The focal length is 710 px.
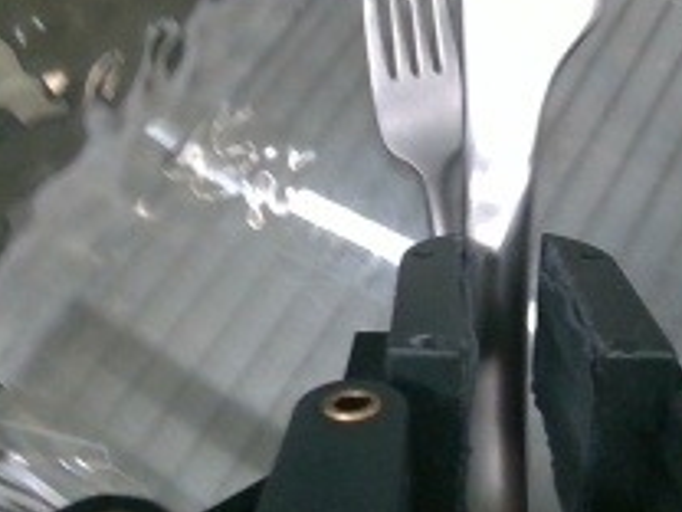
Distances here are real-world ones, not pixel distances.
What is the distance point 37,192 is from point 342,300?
0.070 m

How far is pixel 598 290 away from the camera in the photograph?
85 millimetres

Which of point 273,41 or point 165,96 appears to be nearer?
point 165,96

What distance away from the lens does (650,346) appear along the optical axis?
0.236 feet

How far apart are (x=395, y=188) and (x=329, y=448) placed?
121 millimetres

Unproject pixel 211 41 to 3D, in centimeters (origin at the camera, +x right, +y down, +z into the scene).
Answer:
(-3.1, -5.3, 17.8)

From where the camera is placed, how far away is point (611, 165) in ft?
0.570

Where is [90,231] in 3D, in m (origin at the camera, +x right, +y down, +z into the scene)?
(-0.060, -0.006, 0.180)

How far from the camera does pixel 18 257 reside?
165mm

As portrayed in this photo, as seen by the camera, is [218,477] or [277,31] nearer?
[218,477]

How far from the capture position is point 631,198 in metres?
0.170

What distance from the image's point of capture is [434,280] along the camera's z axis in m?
0.091

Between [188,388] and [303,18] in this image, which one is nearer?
[188,388]

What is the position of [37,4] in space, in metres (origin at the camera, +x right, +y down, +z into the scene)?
(-0.053, -0.044, 0.132)

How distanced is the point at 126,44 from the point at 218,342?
6.9 cm

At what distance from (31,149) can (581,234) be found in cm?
12.3

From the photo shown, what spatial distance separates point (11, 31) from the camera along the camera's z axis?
13.0 centimetres

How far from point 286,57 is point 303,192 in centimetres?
4.1

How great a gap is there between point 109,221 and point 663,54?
0.151m

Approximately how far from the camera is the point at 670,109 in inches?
6.95

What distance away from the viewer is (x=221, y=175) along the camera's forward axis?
18.7cm
